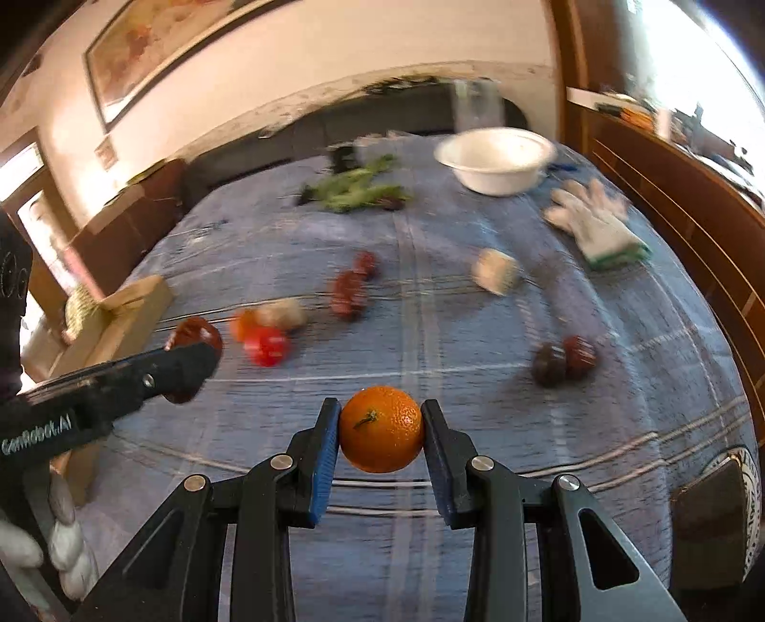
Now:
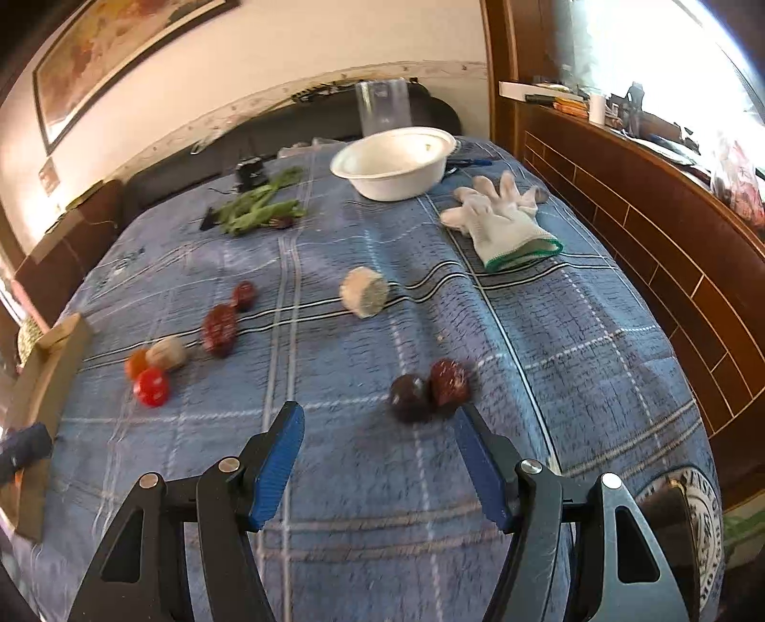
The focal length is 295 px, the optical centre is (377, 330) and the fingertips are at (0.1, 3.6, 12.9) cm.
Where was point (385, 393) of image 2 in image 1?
[525, 361]
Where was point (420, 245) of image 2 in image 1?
[533, 237]
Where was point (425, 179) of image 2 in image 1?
[525, 178]
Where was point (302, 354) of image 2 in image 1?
[437, 324]
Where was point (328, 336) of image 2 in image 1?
[461, 308]
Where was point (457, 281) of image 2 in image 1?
[571, 270]
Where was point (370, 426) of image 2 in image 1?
[513, 389]
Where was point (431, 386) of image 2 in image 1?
[567, 356]
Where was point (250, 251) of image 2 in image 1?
[362, 226]
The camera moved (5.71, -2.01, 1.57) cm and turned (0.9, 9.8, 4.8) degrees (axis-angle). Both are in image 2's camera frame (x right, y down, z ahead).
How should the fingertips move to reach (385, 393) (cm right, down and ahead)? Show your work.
Same point in image 1: (525, 361)
Lens distortion: too large to triangulate
Estimated depth ≈ 16.4 cm
Right of the camera = (x - centre x) × depth / focal length = (385 - 377) × 16.4 / 295 = 0.4 cm
Down from the camera = (y - centre y) × depth / focal length = (393 - 330) × 16.4 / 295 = 3.5 cm
Offset = (right, down, depth) - fingertips = (0.4, 3.5, 16.4) - (0.1, 3.6, 12.9) = (0.3, -0.1, 3.5) cm
Would the fingertips close on that exact spot? no
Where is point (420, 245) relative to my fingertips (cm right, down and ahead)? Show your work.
Same point in image 1: (533, 237)
Lens distortion: too large to triangulate
Estimated depth ≈ 23.7 cm
Right of the camera ≈ 3.6 cm
Down from the camera ≈ -7.1 cm
Offset = (right, down, depth) - fingertips = (3.6, -7.1, 23.7) - (0.1, 3.6, 12.9) = (3.5, -10.7, 10.8) cm
Would the fingertips close on that exact spot? no
